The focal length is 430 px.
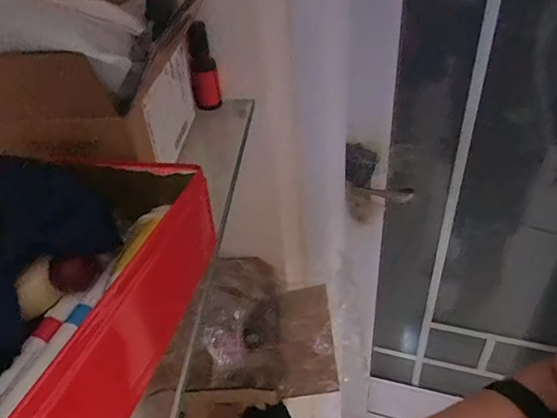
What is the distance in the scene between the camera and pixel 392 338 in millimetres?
1146

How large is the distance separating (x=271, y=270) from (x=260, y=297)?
0.046 metres

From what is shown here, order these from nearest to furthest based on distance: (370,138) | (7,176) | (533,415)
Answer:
1. (7,176)
2. (533,415)
3. (370,138)

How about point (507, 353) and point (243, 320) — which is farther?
point (507, 353)

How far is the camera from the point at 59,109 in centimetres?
27.4

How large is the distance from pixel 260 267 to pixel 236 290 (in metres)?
0.049

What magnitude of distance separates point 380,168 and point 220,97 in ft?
1.412

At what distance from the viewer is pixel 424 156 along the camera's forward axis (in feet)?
2.715

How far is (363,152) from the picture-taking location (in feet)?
2.600

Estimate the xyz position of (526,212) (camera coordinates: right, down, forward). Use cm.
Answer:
(43.1, 0.6, 74.5)

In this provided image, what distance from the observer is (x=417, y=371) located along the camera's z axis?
117.6cm

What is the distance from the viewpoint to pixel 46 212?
23.9cm

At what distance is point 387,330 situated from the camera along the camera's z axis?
3.719 ft

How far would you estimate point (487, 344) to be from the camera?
1068mm

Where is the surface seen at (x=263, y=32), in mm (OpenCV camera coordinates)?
(-16, -193, 468)

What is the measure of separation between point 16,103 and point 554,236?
88.3 centimetres

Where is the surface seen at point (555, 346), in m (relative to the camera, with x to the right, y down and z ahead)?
(0.656, 0.325, 1.019)

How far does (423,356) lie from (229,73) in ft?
3.112

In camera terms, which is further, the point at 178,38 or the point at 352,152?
the point at 352,152

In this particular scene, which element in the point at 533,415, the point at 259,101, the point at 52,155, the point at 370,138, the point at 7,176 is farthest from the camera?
the point at 370,138

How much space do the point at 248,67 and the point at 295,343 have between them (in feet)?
1.137

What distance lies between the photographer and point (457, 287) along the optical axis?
0.979 m

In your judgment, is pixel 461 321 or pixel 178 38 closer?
pixel 178 38
